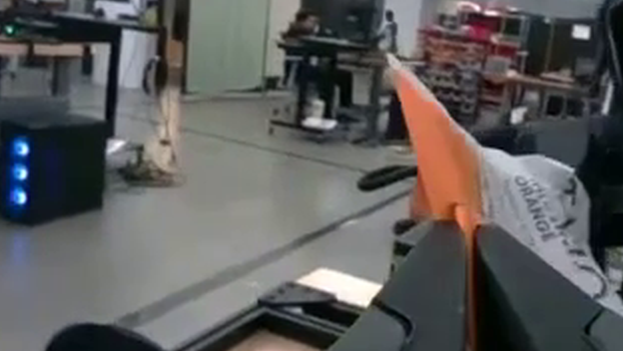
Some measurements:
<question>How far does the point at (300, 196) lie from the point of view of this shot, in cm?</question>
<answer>447.8 centimetres.</answer>
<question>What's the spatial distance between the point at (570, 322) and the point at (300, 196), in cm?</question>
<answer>441.2 centimetres.</answer>
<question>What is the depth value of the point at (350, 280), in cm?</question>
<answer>78.4 centimetres.</answer>
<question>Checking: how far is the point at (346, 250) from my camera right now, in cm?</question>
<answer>355.0 centimetres.</answer>
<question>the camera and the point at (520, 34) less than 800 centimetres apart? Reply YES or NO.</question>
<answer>YES.</answer>
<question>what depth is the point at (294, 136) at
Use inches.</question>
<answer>232.4 inches.</answer>
